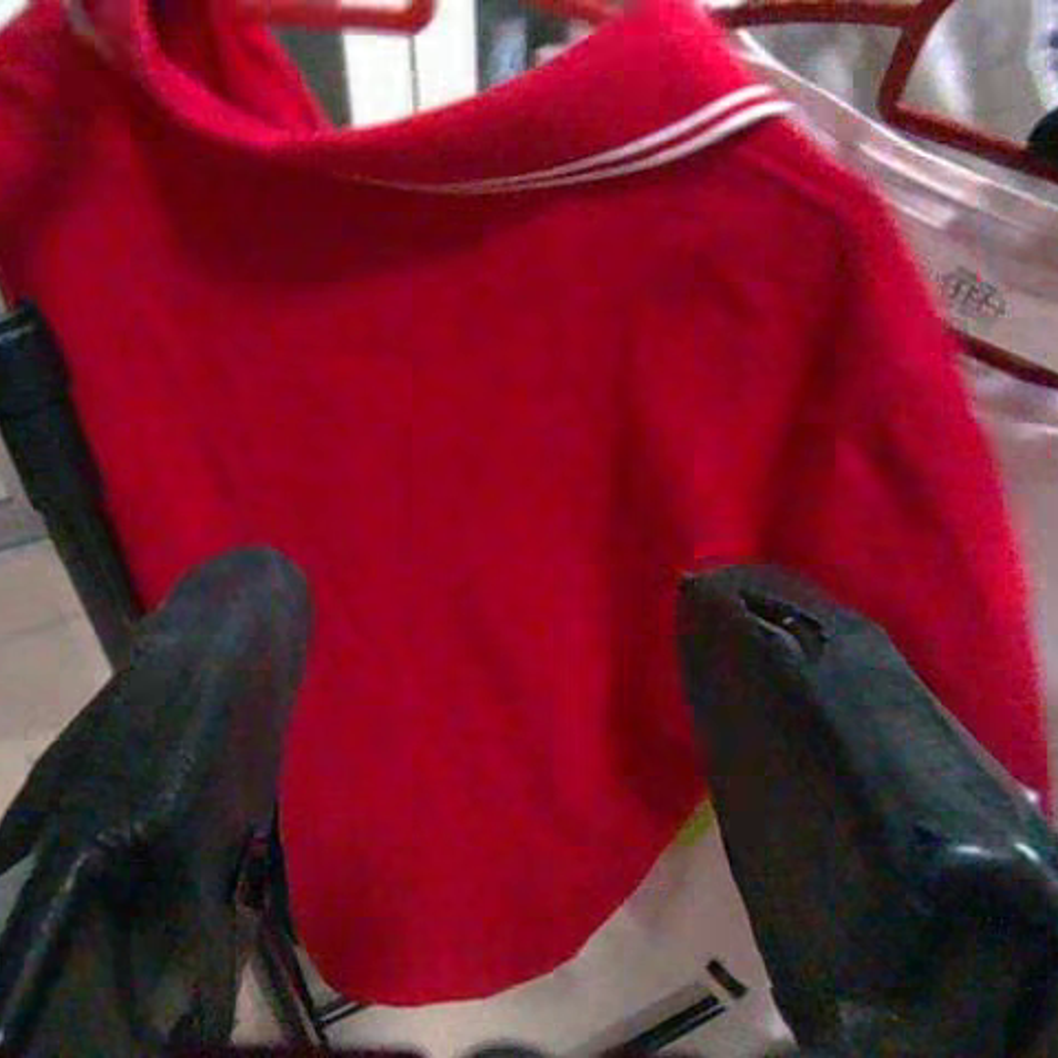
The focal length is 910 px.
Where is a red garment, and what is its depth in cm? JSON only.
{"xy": [503, 402], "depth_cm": 28.3}
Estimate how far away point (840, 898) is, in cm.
6.6
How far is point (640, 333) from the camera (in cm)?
25.8
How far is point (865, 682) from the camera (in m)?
0.071
